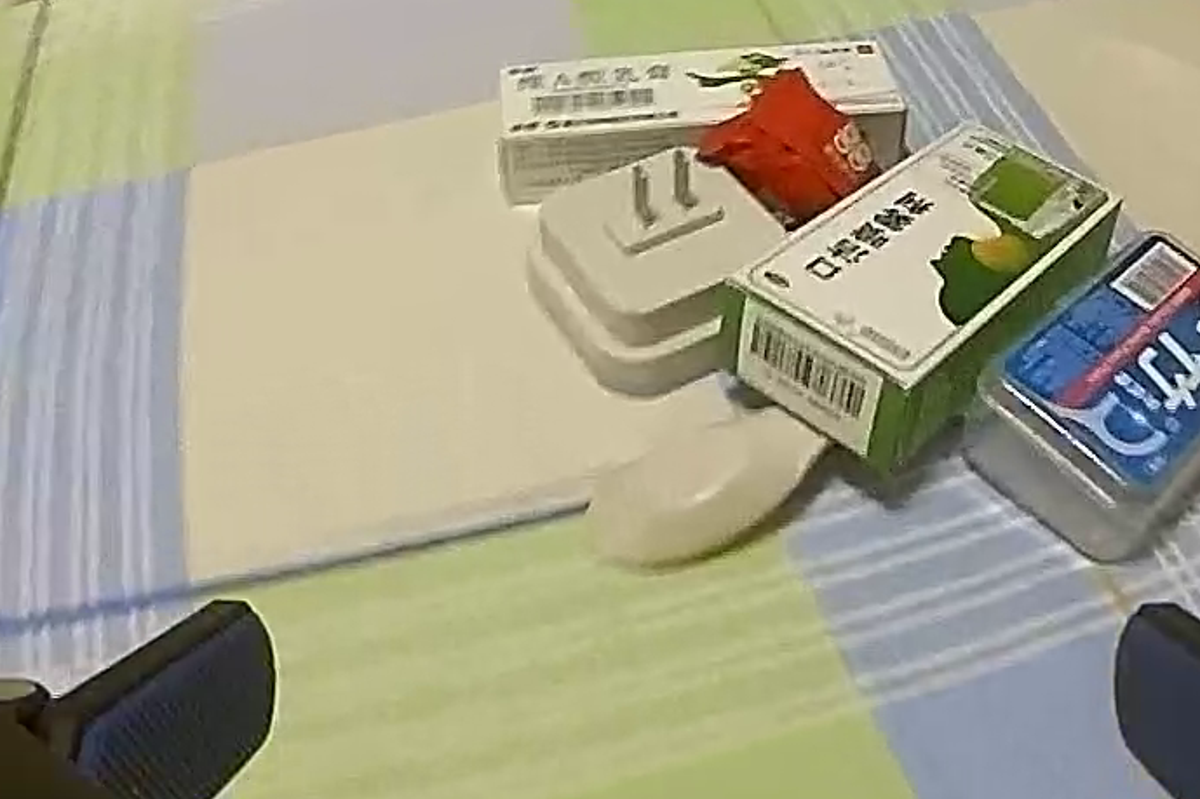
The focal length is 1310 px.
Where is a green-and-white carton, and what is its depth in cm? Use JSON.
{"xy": [920, 295], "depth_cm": 31.3}
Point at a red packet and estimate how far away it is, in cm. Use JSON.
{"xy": [789, 143], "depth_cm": 36.4}
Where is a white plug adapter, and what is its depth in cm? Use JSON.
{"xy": [647, 260], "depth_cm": 33.8}
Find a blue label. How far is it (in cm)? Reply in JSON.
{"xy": [1143, 390], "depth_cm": 30.1}
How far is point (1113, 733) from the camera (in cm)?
26.9
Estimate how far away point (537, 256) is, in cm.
35.9
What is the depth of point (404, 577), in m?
0.300
